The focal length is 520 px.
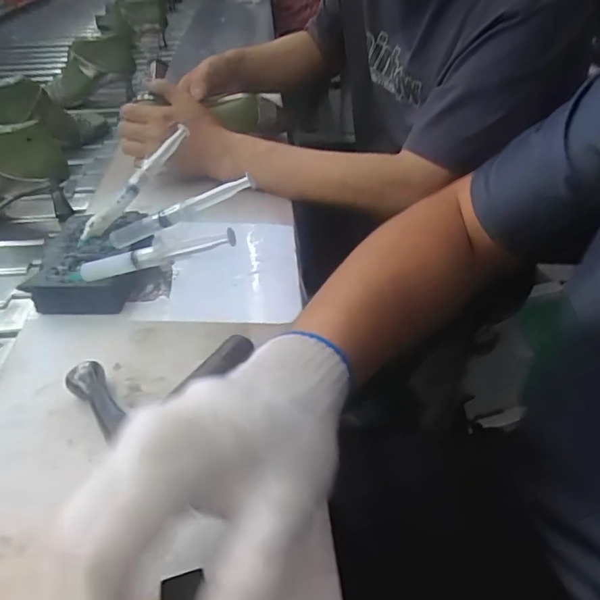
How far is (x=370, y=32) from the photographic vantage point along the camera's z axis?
0.764 meters

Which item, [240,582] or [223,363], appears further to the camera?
[223,363]

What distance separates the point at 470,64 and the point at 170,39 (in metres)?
1.283

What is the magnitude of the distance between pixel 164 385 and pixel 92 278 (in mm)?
128

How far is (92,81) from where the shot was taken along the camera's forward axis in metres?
1.098

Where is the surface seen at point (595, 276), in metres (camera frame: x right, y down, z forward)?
(0.159, -0.013, 0.278)

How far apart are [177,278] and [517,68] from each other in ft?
1.409

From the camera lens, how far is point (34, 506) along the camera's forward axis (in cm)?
32.6

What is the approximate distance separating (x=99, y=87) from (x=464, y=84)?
2.830ft

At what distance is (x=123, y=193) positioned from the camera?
0.522 metres

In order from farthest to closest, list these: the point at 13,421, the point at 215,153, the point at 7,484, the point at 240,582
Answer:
the point at 215,153
the point at 13,421
the point at 7,484
the point at 240,582

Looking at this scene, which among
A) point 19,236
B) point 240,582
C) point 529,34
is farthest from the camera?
point 19,236

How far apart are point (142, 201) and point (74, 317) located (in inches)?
7.98

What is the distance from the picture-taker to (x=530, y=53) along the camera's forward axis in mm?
558

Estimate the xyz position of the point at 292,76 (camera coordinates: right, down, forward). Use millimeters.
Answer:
(-14, -403, 933)

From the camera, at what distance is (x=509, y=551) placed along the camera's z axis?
48.1 cm

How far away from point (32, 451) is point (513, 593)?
0.423 meters

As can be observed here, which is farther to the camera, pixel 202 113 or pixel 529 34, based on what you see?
pixel 202 113

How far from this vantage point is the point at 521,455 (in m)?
0.502

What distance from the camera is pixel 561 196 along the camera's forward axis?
32.5 cm

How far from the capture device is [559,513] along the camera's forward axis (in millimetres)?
331

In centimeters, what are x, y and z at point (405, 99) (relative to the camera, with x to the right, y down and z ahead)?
(15.0, -28.6, 73.8)

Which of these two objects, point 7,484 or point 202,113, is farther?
point 202,113
